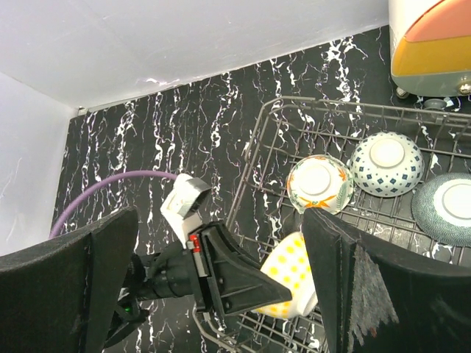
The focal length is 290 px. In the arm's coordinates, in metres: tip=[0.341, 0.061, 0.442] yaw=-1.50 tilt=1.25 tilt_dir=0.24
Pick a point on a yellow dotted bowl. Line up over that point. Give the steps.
Yellow dotted bowl: pixel (287, 265)
Spot straight below the gripper: (335, 257)
Error right in the image: about -0.027 m
Error up in the image: about -0.018 m
Image right, in the arm's axes = (cos(yaw), sin(yaw)) = (cos(-1.50), sin(-1.50)) = (0.071, -0.997)
Image up, in the arm's axes = (-sin(yaw), cos(yaw)) = (0.997, 0.071)
Move = error right * image right + error up * image up = -0.027 * (0.071, -0.997) + (-0.018) * (0.997, 0.071) = (-0.020, 0.026) m
New position = tip + move = (0.341, 0.061) + (-0.020, 0.026) = (0.321, 0.087) m
Length of the move = sqrt((-0.020)^2 + 0.026^2) = 0.033 m
Already lined up (within 0.02 m)? 0.033 >= 0.02, so no
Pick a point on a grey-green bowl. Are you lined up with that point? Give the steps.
Grey-green bowl: pixel (442, 231)
Spot straight below the gripper: (335, 257)
Error right in the image: about 0.162 m
Error up in the image: about 0.029 m
Image right, in the arm's axes = (cos(yaw), sin(yaw)) = (cos(-1.50), sin(-1.50)) = (0.071, -0.997)
Image up, in the arm's axes = (-sin(yaw), cos(yaw)) = (0.997, 0.071)
Move = error right * image right + error up * image up = 0.162 * (0.071, -0.997) + 0.029 * (0.997, 0.071) = (0.040, -0.159) m
New position = tip + move = (0.341, 0.061) + (0.040, -0.159) = (0.381, -0.098) m
Length of the move = sqrt(0.040^2 + (-0.159)^2) = 0.164 m
Lined up (within 0.02 m)? 0.164 >= 0.02, so no
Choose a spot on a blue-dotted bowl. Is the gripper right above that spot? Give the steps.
Blue-dotted bowl: pixel (386, 162)
Spot straight below the gripper: (335, 257)
Error right in the image: about 0.105 m
Error up in the image: about 0.139 m
Image right, in the arm's axes = (cos(yaw), sin(yaw)) = (cos(-1.50), sin(-1.50)) = (0.071, -0.997)
Image up, in the arm's axes = (-sin(yaw), cos(yaw)) = (0.997, 0.071)
Move = error right * image right + error up * image up = 0.105 * (0.071, -0.997) + 0.139 * (0.997, 0.071) = (0.146, -0.095) m
New position = tip + move = (0.341, 0.061) + (0.146, -0.095) = (0.487, -0.034) m
Length of the move = sqrt(0.146^2 + (-0.095)^2) = 0.174 m
Lined up (within 0.02 m)? 0.174 >= 0.02, so no
